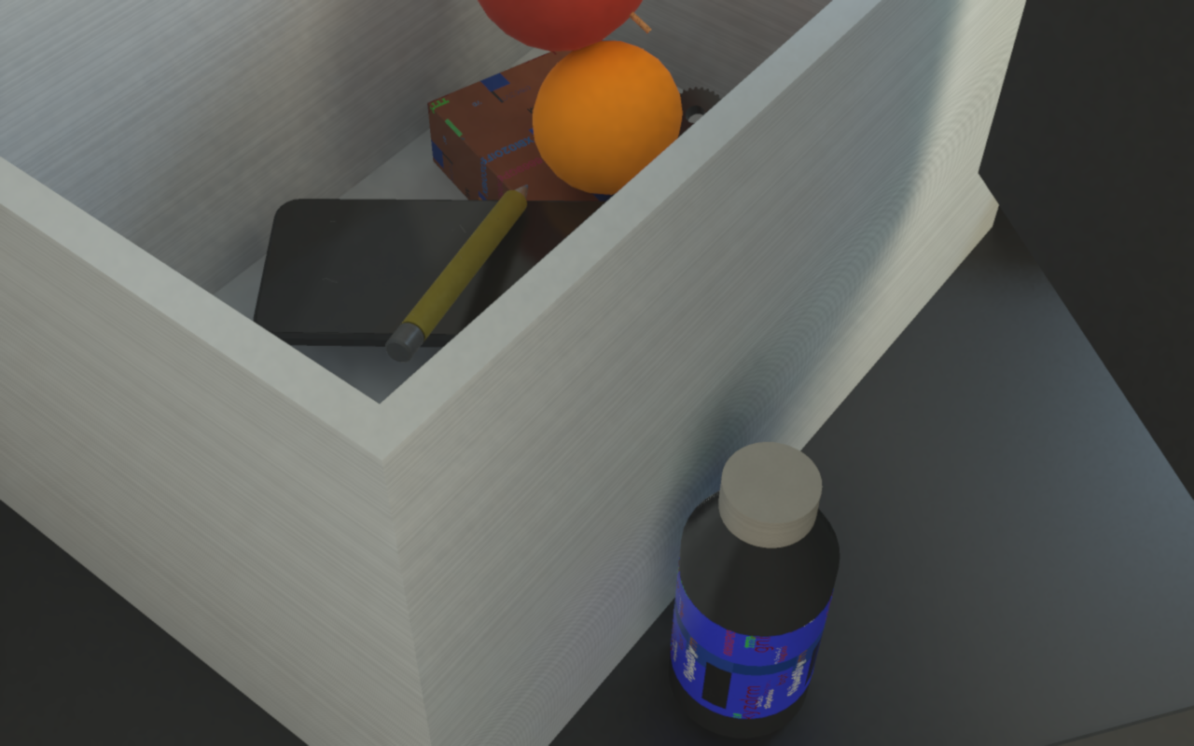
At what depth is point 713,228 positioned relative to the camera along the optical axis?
40.0cm

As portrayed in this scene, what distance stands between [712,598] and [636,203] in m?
0.143

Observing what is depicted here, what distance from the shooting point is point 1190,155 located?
1.300 feet

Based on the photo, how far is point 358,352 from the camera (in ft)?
2.028

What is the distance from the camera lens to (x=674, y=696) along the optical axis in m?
0.518

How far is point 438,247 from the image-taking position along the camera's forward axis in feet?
1.977

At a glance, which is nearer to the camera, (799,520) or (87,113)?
(799,520)

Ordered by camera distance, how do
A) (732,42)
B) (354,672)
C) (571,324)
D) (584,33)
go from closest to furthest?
(571,324), (354,672), (584,33), (732,42)

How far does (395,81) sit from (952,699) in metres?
0.367

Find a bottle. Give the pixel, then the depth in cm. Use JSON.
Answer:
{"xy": [753, 594], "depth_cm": 44.3}

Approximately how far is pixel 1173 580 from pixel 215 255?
0.412 metres

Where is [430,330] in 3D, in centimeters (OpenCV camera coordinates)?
(-6.2, -1.6, 54.0)

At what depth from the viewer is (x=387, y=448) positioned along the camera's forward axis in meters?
0.314

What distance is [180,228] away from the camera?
0.601 metres

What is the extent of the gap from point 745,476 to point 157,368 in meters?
0.174

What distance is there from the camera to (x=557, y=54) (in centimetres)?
69.1

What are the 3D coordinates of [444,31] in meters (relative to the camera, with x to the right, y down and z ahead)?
(-0.072, -0.161, 0.683)

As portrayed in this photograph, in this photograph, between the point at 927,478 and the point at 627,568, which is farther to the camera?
the point at 927,478
